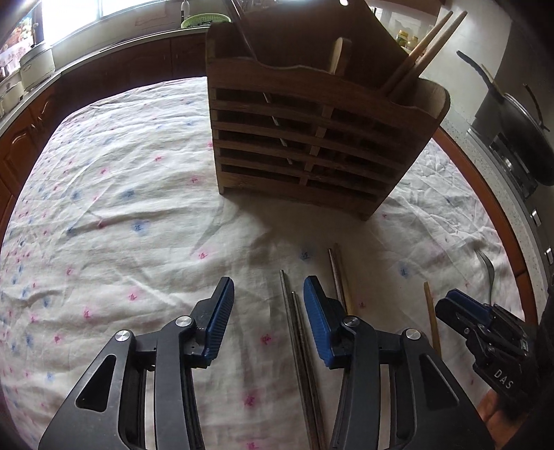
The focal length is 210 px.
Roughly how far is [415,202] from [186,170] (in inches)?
10.04

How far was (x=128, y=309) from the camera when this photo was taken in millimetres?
118

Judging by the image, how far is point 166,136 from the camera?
0.215 meters

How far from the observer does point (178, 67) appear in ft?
2.779

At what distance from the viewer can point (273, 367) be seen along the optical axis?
0.113m

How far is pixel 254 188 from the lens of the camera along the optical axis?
6.81 inches

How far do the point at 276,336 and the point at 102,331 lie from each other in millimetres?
125

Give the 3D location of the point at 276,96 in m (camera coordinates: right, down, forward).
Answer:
(0.006, -0.074, 0.104)

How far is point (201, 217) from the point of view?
0.164 m

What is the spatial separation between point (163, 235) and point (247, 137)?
0.313ft

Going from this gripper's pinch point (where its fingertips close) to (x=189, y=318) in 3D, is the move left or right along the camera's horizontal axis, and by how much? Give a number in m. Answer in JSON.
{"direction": "left", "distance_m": 0.031}

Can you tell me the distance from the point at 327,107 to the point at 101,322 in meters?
0.204

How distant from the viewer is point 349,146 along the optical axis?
12.4cm

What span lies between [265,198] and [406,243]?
5.64 inches

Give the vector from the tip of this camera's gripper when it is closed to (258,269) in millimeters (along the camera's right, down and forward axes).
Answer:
(-5, -6, 17)

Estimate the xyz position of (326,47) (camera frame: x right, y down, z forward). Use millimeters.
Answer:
(43, -128, 108)

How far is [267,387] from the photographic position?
4.15 inches

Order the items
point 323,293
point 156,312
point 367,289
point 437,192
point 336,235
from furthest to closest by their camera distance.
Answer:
point 437,192 > point 336,235 > point 367,289 > point 156,312 > point 323,293

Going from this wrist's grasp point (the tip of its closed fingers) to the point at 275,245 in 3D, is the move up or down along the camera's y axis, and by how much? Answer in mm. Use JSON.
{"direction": "up", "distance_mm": 21}

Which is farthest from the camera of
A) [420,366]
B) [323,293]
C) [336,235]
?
[336,235]

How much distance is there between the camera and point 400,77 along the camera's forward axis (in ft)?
0.353

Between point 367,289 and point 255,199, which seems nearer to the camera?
point 367,289

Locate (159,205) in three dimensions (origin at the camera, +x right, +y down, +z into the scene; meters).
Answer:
(-0.091, -0.019, 0.165)

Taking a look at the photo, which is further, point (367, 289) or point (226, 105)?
point (367, 289)

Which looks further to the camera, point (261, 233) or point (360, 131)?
point (261, 233)

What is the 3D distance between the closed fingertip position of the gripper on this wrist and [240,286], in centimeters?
2.0

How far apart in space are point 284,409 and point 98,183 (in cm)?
25.8
